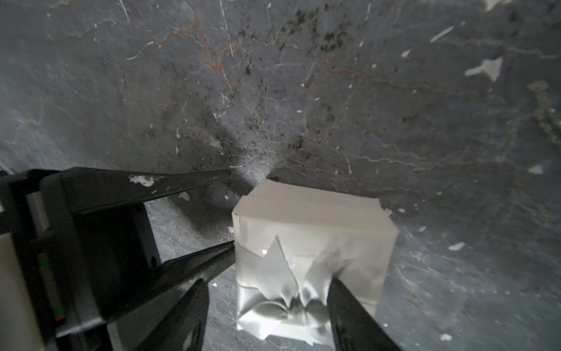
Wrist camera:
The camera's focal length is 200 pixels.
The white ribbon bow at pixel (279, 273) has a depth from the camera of 9.4 centimeters.
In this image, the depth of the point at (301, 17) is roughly 10.0 centimeters.
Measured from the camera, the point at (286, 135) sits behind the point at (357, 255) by 3.6 centimeters.
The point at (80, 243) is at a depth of 9.5 centimeters.
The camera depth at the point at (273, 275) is 9.5 centimeters.
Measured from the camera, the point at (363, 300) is 9.1 centimeters away.
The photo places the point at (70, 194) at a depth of 9.4 centimeters.
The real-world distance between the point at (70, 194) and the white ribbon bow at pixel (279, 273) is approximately 10.6 centimeters.
